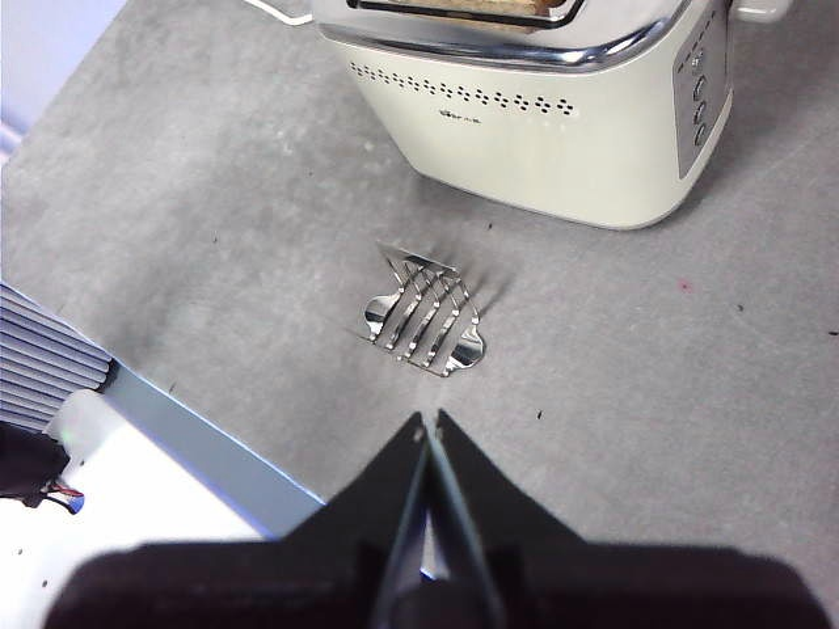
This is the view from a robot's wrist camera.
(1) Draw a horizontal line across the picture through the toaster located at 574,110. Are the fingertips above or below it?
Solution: below
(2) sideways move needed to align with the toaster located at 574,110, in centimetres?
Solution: right 7.8 centimetres
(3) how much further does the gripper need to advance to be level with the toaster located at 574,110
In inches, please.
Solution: 9.3 inches
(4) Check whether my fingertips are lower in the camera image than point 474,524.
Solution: no
